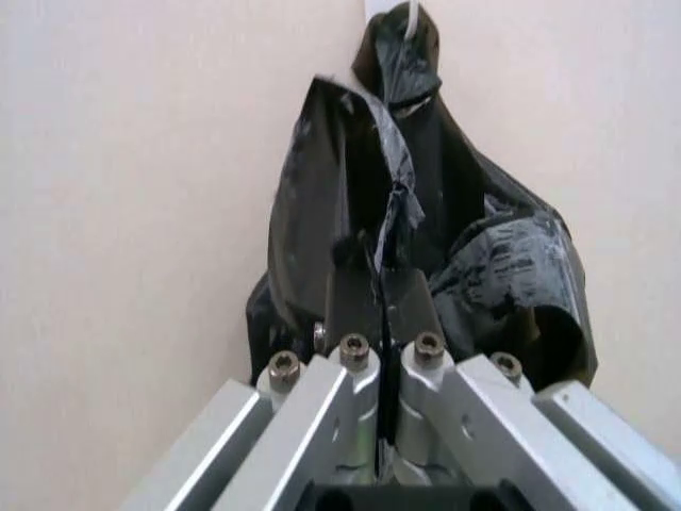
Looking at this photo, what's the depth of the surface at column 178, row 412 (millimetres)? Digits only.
292
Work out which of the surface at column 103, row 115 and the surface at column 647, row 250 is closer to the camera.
surface at column 103, row 115
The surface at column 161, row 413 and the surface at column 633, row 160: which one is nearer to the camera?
surface at column 161, row 413
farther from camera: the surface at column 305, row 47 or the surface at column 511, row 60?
surface at column 511, row 60
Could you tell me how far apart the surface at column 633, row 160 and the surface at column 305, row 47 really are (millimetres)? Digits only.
470
